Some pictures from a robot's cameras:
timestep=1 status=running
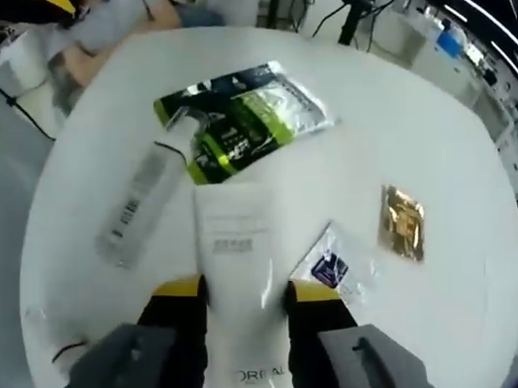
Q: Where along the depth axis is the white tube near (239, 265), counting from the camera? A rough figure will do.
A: Maybe 0.13 m.
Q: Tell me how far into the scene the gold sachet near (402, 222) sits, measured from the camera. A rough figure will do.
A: Maybe 0.17 m.
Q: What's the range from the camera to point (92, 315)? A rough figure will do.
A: Roughly 0.10 m from the viewpoint.
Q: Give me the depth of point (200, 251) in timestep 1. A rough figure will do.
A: The camera is 0.13 m from point (200, 251) in timestep 1.
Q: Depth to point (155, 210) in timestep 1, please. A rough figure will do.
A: Roughly 0.14 m from the viewpoint.
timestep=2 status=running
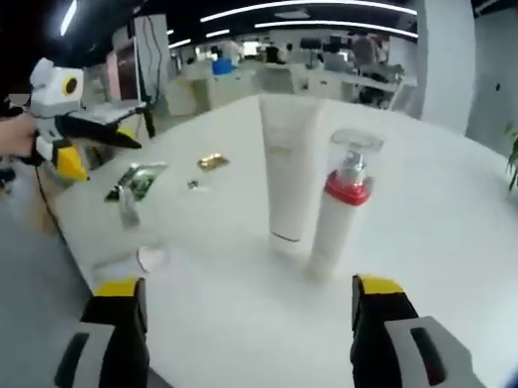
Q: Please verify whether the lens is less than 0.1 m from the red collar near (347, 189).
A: no
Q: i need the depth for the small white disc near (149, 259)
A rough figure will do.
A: That's 0.24 m.
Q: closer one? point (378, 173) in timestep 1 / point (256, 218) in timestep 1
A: Point (256, 218) in timestep 1 is closer.
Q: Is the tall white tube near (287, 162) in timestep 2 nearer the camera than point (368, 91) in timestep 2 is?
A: yes
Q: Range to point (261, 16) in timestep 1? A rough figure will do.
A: Maybe 1.21 m.
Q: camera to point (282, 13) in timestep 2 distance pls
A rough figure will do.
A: Looks like 3.45 m.
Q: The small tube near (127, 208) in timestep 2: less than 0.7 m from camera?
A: yes
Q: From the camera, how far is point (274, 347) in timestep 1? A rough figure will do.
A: Roughly 0.11 m.
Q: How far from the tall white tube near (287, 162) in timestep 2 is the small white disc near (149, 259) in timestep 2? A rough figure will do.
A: Straight line: 0.21 m.
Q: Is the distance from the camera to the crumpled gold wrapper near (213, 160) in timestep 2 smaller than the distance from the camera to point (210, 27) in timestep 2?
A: yes
